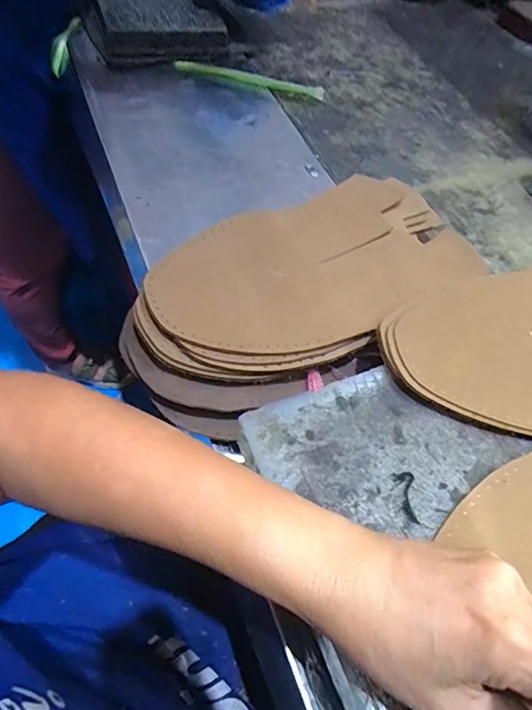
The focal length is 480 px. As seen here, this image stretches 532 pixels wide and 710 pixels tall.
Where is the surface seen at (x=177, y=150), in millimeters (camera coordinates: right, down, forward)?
(-99, -229, 536)

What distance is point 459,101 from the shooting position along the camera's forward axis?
2.265 ft

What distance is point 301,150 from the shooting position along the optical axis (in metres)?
0.580

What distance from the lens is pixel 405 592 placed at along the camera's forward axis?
19.2 centimetres

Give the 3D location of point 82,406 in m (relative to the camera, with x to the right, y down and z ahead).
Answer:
(-0.091, 0.026, 0.237)

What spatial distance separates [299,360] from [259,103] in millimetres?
430

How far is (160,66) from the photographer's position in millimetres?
623

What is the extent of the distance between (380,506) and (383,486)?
0.012 meters

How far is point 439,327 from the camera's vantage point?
0.344 m

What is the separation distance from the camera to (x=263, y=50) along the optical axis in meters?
0.696

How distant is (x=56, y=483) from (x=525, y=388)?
28.8cm

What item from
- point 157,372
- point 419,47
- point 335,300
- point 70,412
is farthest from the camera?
point 419,47

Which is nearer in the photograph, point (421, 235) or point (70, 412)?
point (70, 412)

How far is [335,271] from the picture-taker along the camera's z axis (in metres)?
0.389

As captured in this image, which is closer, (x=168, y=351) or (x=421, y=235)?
(x=168, y=351)

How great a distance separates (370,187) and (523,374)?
23.9 cm

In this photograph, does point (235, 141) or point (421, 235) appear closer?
point (421, 235)

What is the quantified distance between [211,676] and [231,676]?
0.054 metres

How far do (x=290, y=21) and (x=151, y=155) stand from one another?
0.430 meters

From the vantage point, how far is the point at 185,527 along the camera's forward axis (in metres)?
0.211

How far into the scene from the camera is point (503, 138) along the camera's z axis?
2.143ft

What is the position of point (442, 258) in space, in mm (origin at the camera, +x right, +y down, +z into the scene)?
(149, -81, 405)

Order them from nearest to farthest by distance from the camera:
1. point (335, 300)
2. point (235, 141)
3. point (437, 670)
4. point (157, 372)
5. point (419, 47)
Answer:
point (437, 670) < point (157, 372) < point (335, 300) < point (235, 141) < point (419, 47)
